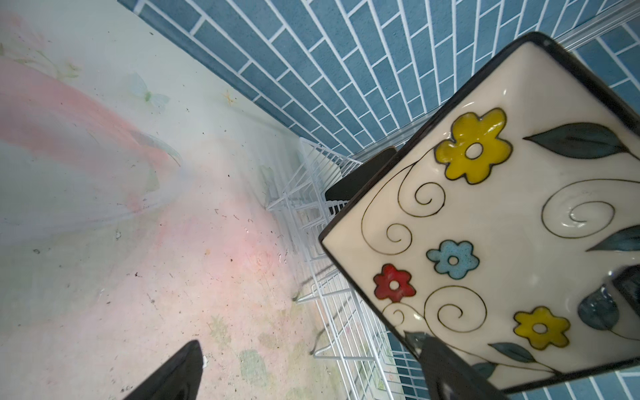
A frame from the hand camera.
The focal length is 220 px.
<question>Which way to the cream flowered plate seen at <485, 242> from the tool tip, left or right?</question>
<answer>Right.</answer>
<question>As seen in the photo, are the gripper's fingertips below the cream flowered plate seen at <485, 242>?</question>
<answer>Yes.</answer>
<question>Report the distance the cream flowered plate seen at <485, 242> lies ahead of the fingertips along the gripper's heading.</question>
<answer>About 101mm.</answer>
